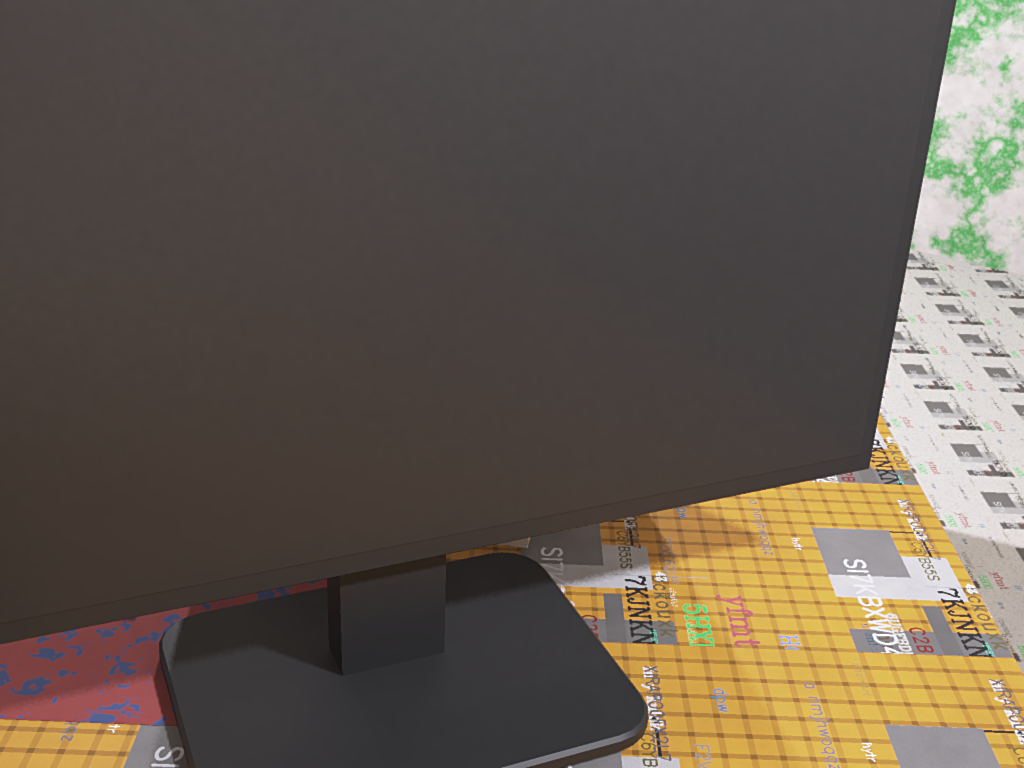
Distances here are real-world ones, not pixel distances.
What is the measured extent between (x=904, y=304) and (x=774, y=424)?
9.673ft

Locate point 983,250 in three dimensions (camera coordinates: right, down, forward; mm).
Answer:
(1405, -398, 3739)

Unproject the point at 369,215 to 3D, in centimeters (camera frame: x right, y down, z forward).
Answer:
(-6.0, -7.0, 52.5)

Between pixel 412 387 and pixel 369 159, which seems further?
pixel 412 387

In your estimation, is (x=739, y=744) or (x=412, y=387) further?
(x=739, y=744)

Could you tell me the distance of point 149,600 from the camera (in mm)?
561

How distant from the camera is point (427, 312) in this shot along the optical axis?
0.555 meters

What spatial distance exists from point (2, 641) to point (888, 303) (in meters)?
0.462

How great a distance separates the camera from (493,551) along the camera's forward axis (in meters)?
0.761

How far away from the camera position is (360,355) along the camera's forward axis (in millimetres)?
551

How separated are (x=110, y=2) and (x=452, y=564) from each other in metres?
0.384

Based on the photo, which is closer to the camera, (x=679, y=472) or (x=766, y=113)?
(x=766, y=113)

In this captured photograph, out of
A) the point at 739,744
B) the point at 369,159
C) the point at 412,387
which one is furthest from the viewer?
the point at 739,744

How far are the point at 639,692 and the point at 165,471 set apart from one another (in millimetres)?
263

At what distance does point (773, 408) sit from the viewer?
66.1cm

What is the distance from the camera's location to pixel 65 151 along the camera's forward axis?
46.6 cm

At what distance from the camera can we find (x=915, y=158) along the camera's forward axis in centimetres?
62.9

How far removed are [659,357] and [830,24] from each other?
174mm

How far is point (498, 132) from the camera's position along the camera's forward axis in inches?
20.95

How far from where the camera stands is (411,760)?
58.3cm

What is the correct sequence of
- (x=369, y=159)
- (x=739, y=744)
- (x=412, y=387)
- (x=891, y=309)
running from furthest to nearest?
(x=891, y=309) > (x=739, y=744) > (x=412, y=387) > (x=369, y=159)

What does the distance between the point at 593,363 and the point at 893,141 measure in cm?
18.5

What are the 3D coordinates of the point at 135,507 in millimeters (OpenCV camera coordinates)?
(-162, 53, 539)
